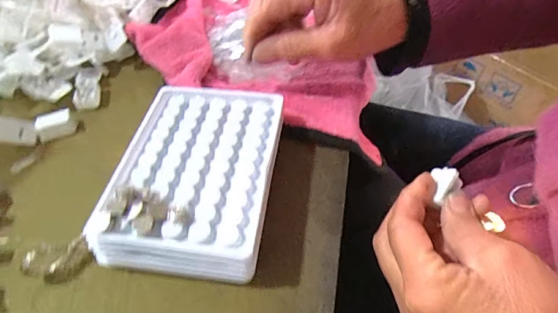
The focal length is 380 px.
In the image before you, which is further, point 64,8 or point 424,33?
point 64,8

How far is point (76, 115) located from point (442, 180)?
28.9 centimetres

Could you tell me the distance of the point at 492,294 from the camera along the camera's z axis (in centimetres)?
18.6

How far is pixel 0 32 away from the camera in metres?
0.317

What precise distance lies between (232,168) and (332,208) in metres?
0.072

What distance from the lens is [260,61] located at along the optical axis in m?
0.295

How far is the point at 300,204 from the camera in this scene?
25.5 cm

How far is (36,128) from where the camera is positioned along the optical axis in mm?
294

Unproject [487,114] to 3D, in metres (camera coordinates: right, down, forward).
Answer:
(0.635, -0.127, 1.141)

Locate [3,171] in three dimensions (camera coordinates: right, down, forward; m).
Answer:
(-0.200, 0.011, 0.274)

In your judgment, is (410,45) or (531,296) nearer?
(531,296)

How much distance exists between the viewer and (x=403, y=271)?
21.0cm

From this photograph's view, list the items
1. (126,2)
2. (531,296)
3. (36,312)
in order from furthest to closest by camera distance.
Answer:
(126,2), (36,312), (531,296)

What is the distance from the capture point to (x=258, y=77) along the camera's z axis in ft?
1.112

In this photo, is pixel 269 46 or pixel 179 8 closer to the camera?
pixel 269 46

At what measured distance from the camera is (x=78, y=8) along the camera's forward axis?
1.111ft

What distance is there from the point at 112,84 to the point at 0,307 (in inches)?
7.77

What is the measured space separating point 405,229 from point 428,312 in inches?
1.83

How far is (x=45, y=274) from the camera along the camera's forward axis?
0.724 feet

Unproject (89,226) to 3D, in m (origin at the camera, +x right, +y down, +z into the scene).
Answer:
(-0.104, 0.039, 0.207)

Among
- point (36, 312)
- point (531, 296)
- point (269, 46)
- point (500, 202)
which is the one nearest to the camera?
point (531, 296)

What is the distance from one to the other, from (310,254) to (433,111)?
98.4cm

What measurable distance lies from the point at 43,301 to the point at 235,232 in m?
0.117
